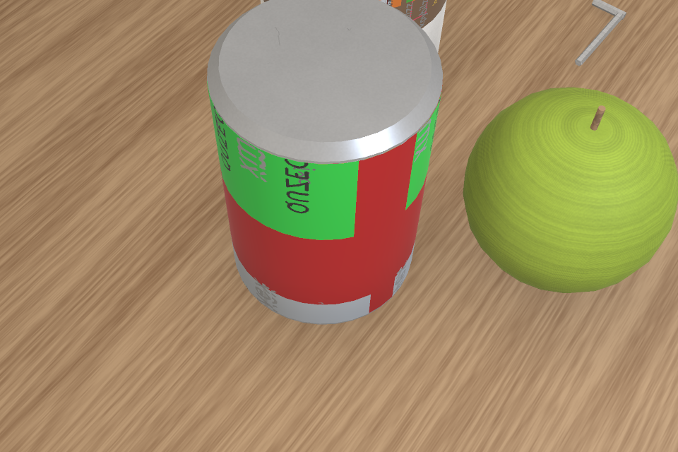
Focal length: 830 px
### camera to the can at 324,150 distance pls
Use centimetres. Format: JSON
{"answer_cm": 23.9}

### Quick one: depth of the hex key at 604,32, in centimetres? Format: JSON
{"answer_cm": 42.0}

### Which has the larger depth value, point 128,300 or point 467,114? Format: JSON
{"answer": "point 467,114"}

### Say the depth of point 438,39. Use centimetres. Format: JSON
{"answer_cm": 39.5}

